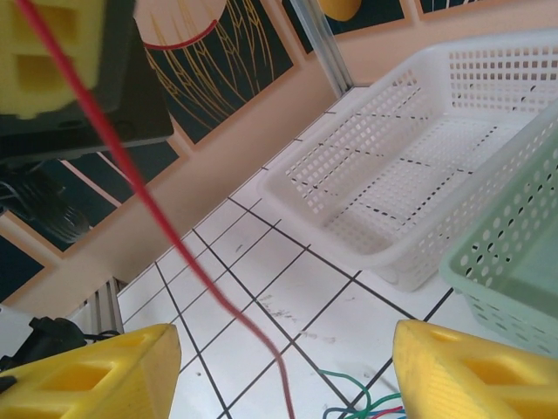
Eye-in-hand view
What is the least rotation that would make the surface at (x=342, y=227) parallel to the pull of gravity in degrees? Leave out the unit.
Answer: 88
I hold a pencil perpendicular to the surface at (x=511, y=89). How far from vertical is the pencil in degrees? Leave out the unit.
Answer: 79
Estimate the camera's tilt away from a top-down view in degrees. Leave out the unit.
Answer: 59
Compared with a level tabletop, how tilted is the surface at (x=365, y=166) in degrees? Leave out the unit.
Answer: 69
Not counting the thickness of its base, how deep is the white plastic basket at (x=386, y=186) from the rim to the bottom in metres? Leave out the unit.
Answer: 0.10
